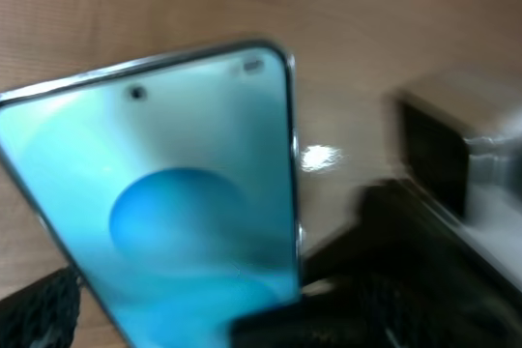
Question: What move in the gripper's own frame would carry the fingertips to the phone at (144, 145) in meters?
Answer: left: 0.019 m, up: 0.045 m and forward: 0.001 m

